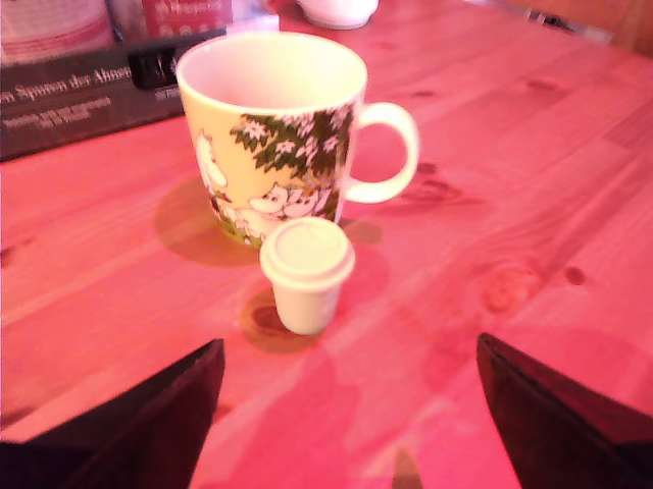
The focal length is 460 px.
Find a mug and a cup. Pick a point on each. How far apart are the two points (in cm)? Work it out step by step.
Mug: at (275, 111), depth ≈ 17.5 cm
Cup: at (307, 255), depth ≈ 17.5 cm
Gap in the image plane ≈ 5.6 cm
Depth gap = 17.5 - 17.5 = 0.0 cm
Distance = √(gap in the image plane² + depth gap²) = √(5.6² + 0.0²) = 5.6 cm
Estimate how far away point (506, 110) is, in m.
0.361
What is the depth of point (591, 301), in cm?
22.2
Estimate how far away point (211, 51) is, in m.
0.218
